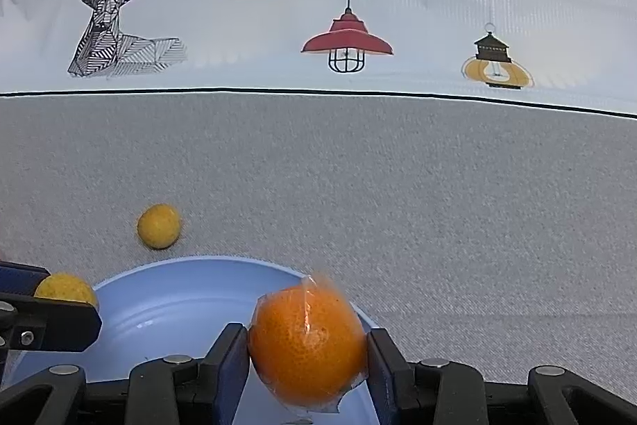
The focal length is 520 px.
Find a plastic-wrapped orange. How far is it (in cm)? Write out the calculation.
Location: (308, 348)
Endpoints: (284, 289), (333, 405)
Span in pixels = √((333 − 284)² + (405 − 289)²) = 126 px
True span ≈ 3.5 cm
Depth = focal length × true span / span in pixels = 520 × 3.5 / 126 = 14.4 cm
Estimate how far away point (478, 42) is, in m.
0.458
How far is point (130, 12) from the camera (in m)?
0.492
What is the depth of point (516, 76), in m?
0.437
